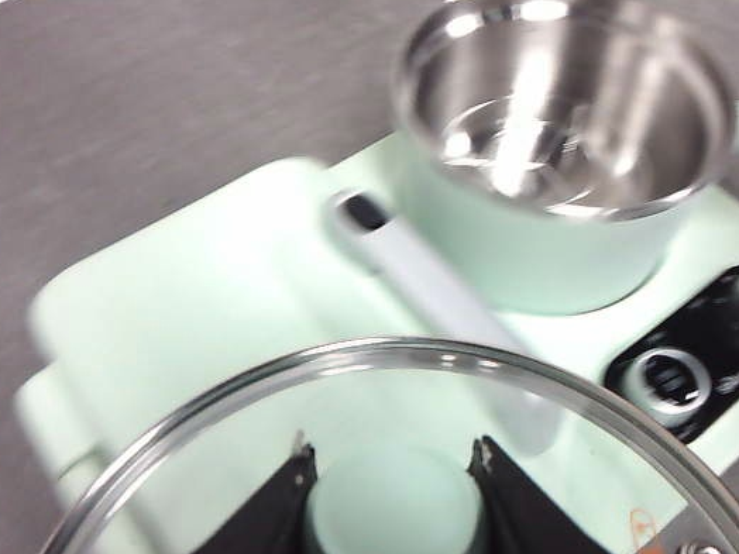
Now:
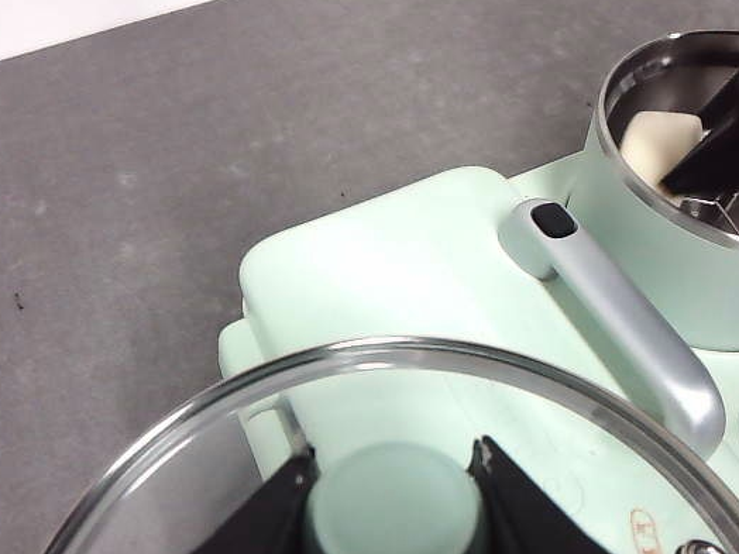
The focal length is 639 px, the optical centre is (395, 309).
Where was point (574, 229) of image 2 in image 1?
[391, 218]
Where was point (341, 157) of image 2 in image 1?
[164, 161]
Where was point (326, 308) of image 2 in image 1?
[138, 345]
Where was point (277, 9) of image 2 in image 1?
[72, 4]
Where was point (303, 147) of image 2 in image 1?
[119, 156]
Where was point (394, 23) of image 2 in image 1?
[205, 5]
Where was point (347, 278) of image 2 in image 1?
[160, 307]
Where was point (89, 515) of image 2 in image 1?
moved
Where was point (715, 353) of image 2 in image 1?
[563, 317]
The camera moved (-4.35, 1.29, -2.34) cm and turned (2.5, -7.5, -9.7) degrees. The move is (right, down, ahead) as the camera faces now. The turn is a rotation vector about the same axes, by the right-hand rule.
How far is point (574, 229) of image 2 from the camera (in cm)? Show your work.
In image 1: (391, 218)
Lens distortion: small
Corrected for the turn = (391, 218) rotated by (-2.5, 7.5, 9.7) degrees = (488, 253)
Parallax in x = 488 - 574 = -86 px
Pixels from centre = 488 - 395 = 93 px
Depth = (focal length × move right - pixels from centre × move ahead) / parallax = (639 × (-4.35) - 93 × (-2.34)) / (-86) = (-2779.65 - (-217.62)) / (-86) = -2562.03 / (-86) = 29.8 cm
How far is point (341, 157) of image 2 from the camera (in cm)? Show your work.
In image 1: (164, 161)
Lens distortion: small
Corrected for the turn = (164, 161) rotated by (-2.5, 7.5, 9.7) degrees = (280, 166)
Parallax in x = 280 - 341 = -61 px
Pixels from centre = 280 - 395 = -115 px
Depth = (focal length × move right - pixels from centre × move ahead) / parallax = (639 × (-4.35) - (-115) × (-2.34)) / (-61) = (-2779.65 - 269.1) / (-61) = -3048.75 / (-61) = 50.0 cm
